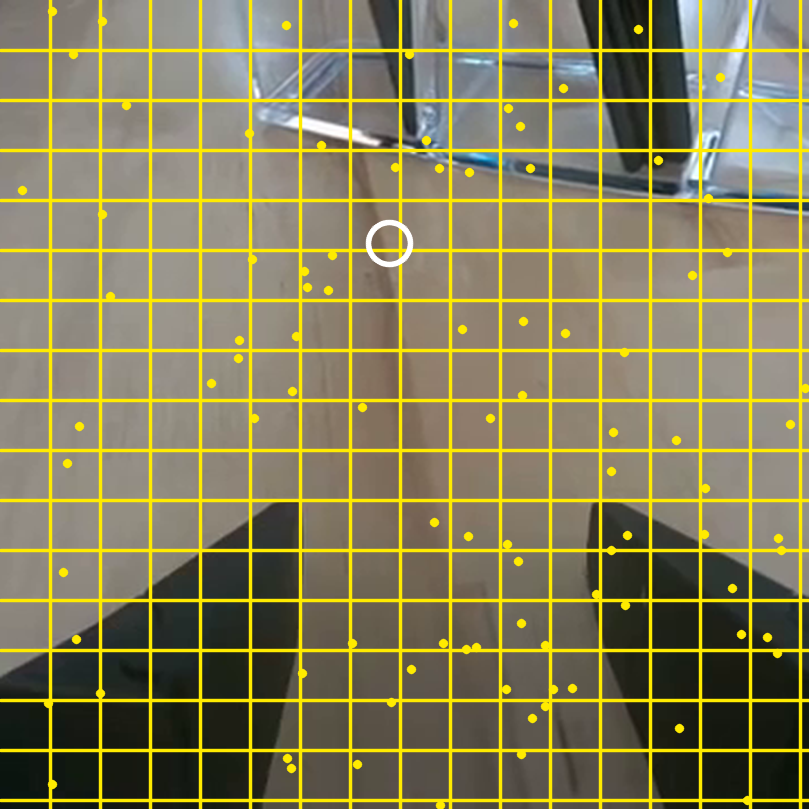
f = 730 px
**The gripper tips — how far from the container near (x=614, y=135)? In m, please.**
0.126

